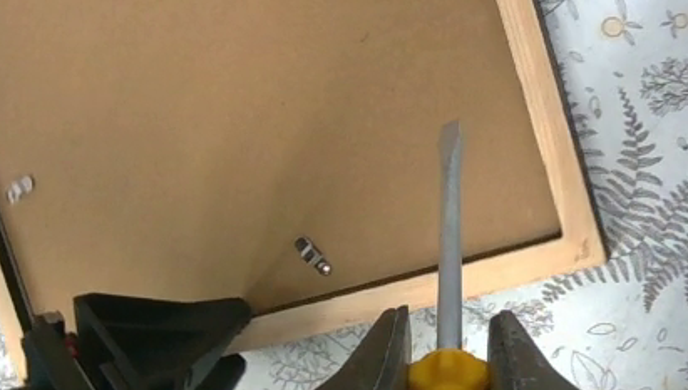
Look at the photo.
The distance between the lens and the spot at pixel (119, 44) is 39.2 centimetres.
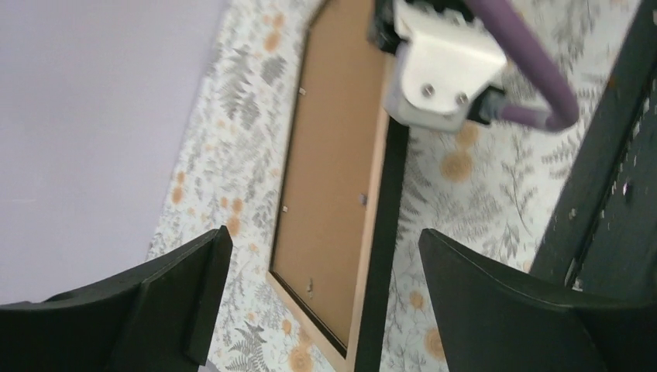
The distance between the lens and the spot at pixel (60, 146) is 57.3 centimetres.
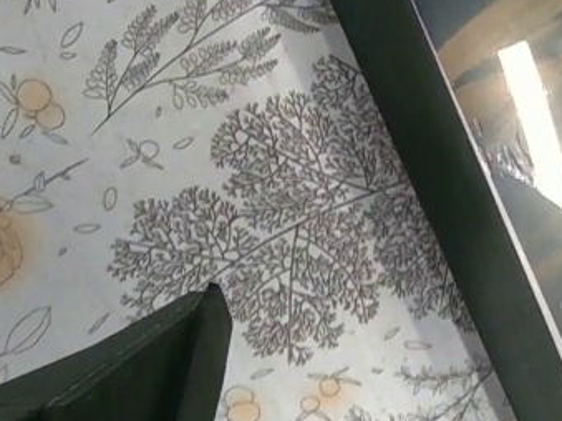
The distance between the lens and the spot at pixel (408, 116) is 21.3 centimetres.
